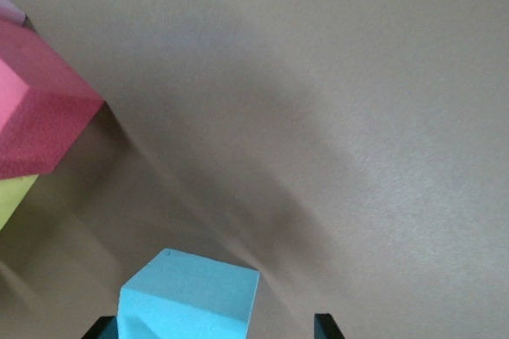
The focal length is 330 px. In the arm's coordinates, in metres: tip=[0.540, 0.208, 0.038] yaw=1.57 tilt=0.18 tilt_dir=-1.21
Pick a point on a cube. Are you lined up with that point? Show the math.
Cube: at (187, 327)
Where the gripper would land: (216, 318)
Offset right in the picture ≈ -0.008 m
Offset up in the picture ≈ 0.007 m (measured in the arm's xy plane; from this camera angle, the point appears below the landing spot)
Picture right, in the arm's axes = (cos(yaw), sin(yaw)) = (cos(1.57), sin(1.57)) = (0.001, 1.000)
Picture up, in the arm's axes = (-sin(yaw), cos(yaw)) = (-1.000, 0.001)
Move = offset right × picture right + offset up × picture up = -0.008 × (0.001, 1.000) + 0.007 × (-1.000, 0.001) = (-0.007, -0.008) m
Target = tip + move = (0.540, 0.208) + (-0.007, -0.008) = (0.533, 0.200) m
Distance to move = √((-0.007)² + (-0.008)²) = 0.011 m
Lined up (within 0.02 m)? 0.011 < 0.02, so yes
